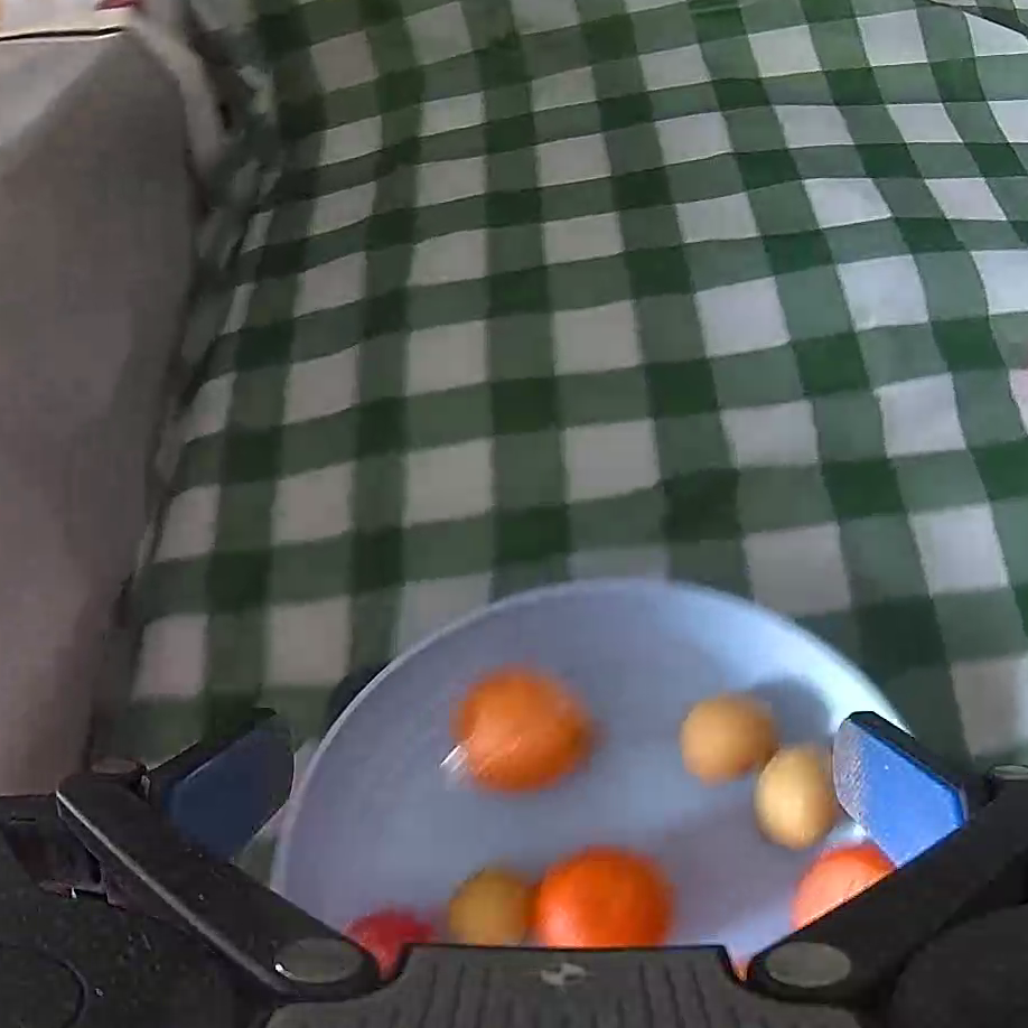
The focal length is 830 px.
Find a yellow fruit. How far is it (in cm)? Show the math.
Location: (726, 737)
Endpoints: (681, 746), (775, 727)
Size in the image = √((775 − 681)² + (746 − 727)²) = 96 px
Actual size ≈ 2.8 cm
Distance from the camera = focal length × actual size ÷ size in the image = 830 × 2.8 ÷ 96 = 24.2 cm
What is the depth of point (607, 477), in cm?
30.1
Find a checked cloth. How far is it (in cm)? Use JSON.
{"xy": [689, 140], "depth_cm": 37.3}
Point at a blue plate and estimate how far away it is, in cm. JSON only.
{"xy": [383, 823], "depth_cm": 23.9}
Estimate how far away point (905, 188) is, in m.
0.342
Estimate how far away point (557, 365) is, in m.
0.326
